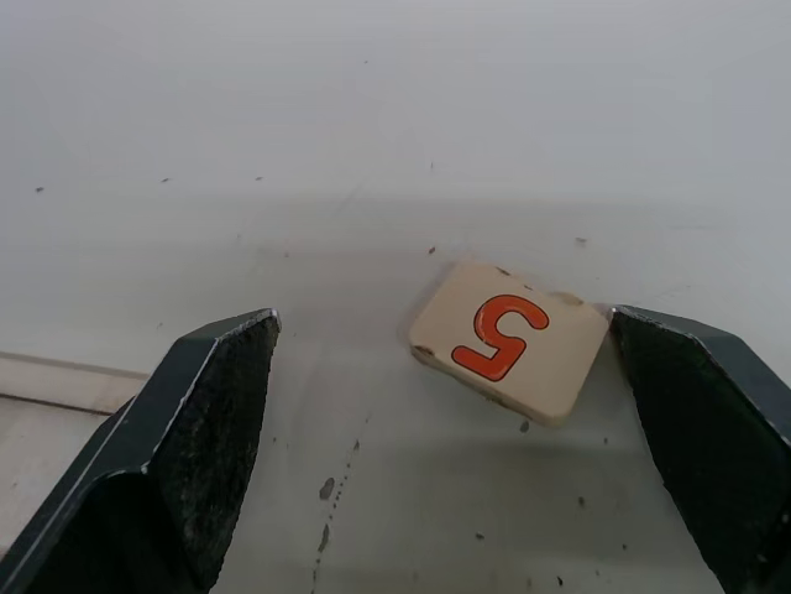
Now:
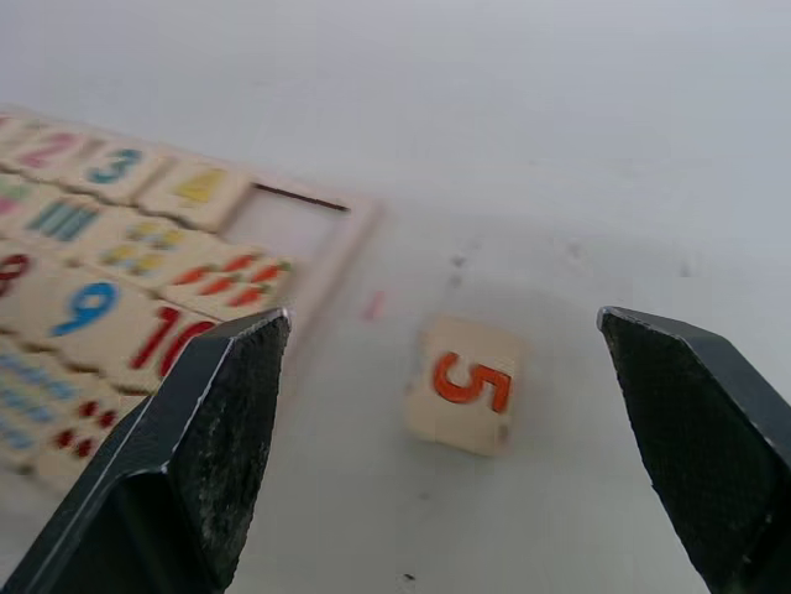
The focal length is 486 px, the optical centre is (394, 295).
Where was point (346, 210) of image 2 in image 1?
hidden
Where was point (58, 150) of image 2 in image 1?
out of view
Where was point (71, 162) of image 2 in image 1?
out of view
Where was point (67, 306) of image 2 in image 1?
out of view
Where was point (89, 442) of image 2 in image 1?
out of view
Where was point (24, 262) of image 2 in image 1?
out of view
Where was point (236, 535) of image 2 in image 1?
on the gripper
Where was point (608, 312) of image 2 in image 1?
on the gripper
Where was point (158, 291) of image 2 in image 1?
out of view
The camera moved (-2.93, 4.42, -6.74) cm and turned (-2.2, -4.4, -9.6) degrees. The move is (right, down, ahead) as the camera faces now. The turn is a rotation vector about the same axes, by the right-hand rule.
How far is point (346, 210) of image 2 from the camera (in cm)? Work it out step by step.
In image 1: hidden, so can't triangulate
Depth ≈ 17.0 cm
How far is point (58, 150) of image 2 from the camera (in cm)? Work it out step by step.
In image 1: out of view, so can't triangulate
Depth ≈ 19.6 cm
